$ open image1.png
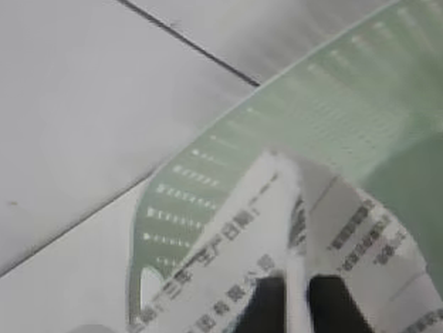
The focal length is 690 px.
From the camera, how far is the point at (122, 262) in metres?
0.429 meters
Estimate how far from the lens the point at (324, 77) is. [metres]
0.306 meters
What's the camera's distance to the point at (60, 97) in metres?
0.355 meters
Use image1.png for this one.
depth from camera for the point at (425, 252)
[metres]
0.315 meters
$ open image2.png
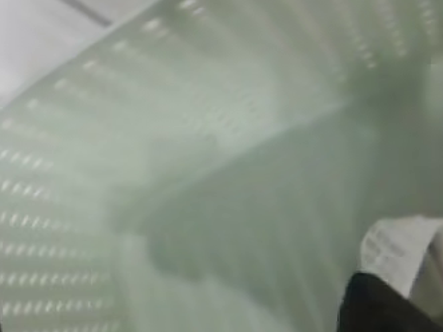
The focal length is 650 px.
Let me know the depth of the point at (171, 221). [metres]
0.256 meters
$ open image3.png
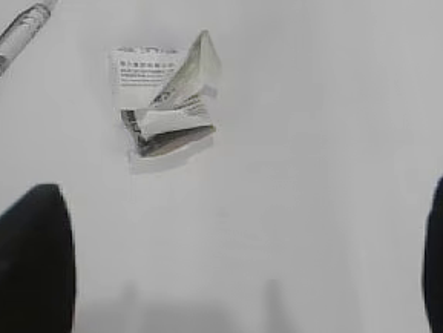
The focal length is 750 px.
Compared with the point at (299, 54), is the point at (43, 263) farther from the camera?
no
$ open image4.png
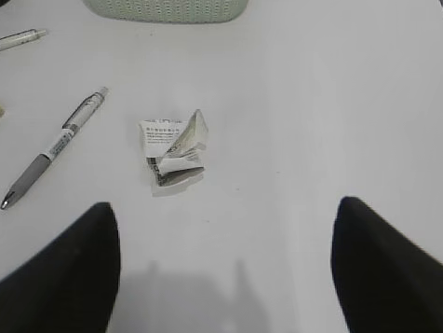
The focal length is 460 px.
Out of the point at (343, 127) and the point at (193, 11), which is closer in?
the point at (343, 127)
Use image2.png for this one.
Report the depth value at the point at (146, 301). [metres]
0.256 meters
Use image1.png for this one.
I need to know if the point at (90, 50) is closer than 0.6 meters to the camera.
yes
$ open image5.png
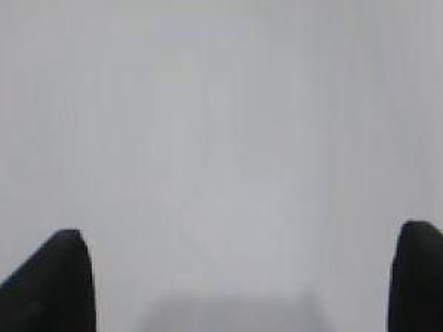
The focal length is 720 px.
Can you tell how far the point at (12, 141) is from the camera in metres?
0.413 meters
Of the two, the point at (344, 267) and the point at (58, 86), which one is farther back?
the point at (58, 86)
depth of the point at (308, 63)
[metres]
0.424 meters
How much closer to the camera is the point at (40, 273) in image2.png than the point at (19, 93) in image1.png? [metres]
0.118 meters
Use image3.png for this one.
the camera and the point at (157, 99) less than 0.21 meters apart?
no
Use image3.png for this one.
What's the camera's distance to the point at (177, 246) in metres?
0.372 meters
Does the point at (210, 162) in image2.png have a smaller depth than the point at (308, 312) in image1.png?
no
